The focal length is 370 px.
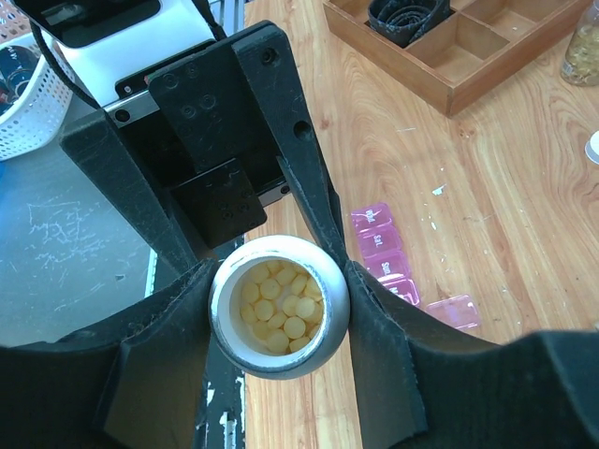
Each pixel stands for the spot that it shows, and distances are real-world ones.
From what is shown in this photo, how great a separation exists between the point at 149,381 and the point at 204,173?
0.12m

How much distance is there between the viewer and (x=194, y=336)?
11.1 cm

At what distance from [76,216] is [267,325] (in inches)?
20.18

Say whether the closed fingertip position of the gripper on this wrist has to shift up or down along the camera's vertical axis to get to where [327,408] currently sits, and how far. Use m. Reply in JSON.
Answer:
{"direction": "down", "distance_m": 0.148}

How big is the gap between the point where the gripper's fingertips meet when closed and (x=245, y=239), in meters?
0.29

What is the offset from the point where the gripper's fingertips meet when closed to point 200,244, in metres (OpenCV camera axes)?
(-0.040, -0.009, 0.028)

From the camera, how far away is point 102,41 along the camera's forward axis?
14.8 centimetres

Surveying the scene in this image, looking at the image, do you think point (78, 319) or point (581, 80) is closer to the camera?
point (581, 80)

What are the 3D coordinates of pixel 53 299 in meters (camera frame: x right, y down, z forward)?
(-0.320, 0.102, 0.474)

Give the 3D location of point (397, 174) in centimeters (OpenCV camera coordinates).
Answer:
(11.4, -5.4, 41.4)

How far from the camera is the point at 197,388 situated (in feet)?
0.38

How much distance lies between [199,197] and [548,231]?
0.33 metres

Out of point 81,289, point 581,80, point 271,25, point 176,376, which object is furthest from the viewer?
point 81,289

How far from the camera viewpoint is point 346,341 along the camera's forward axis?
0.35 meters

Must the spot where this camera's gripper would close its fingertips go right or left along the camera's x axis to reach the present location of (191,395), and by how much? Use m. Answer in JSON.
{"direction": "left", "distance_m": 0.025}

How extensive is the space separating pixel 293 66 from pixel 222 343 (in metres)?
0.11

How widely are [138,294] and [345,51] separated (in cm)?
43.9

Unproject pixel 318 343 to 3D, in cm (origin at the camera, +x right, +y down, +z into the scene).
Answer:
(0.7, 3.9, 11.7)

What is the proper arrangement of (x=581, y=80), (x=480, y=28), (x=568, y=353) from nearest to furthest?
(x=568, y=353), (x=581, y=80), (x=480, y=28)

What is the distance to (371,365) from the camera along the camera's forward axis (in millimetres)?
93

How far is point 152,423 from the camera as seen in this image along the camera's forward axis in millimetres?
79

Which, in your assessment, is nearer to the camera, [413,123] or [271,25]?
[271,25]

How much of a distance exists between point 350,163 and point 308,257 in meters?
0.33

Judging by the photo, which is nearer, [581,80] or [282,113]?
[282,113]

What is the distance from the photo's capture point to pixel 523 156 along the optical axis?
1.244 feet

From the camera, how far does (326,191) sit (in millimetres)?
161

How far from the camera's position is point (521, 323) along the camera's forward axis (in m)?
0.31
